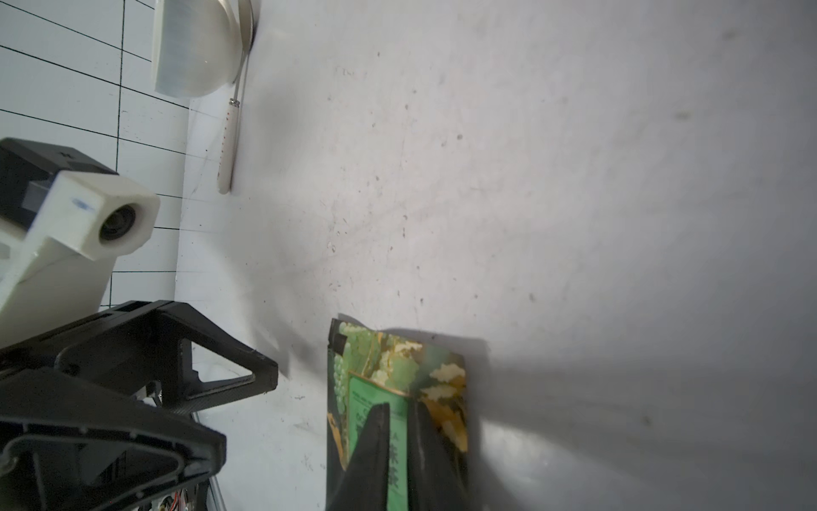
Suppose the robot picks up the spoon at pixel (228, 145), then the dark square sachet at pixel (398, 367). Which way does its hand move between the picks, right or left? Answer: right
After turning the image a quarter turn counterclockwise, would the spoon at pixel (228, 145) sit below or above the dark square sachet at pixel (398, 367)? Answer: below
